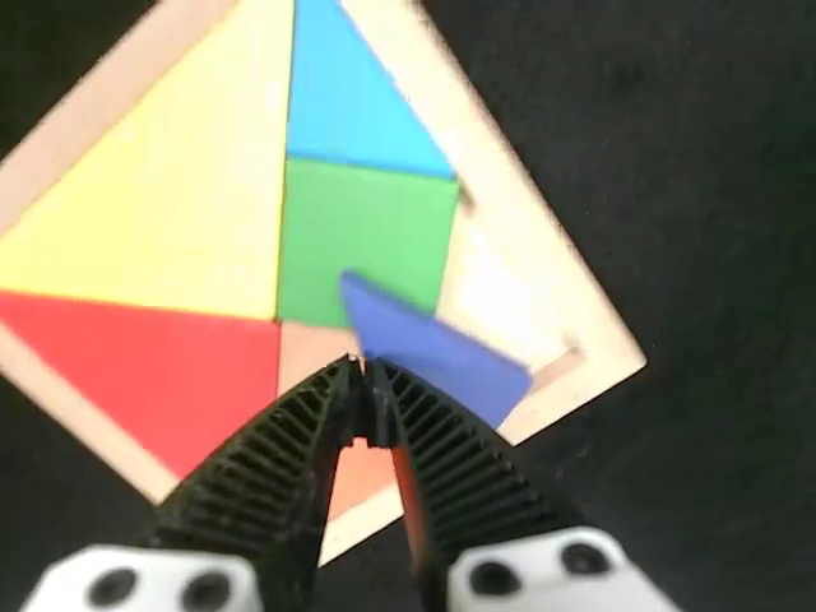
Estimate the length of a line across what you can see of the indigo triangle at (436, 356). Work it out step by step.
True size ≈ 4.9 cm
Opposite edges: (344, 305), (519, 402)
Apparent size = √((519 − 344)² + (402 − 305)²) = 200 px
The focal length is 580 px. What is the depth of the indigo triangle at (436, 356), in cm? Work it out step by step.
Distance from the camera = focal length × true size / apparent size = 580 × 4.9 / 200 = 14.2 cm
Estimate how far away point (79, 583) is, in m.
0.07
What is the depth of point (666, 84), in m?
0.12
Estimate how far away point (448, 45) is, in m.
0.12
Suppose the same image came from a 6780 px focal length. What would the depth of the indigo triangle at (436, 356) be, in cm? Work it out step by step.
Distance from the camera = focal length × true size / apparent size = 6780 × 4.9 / 200 = 166.1 cm
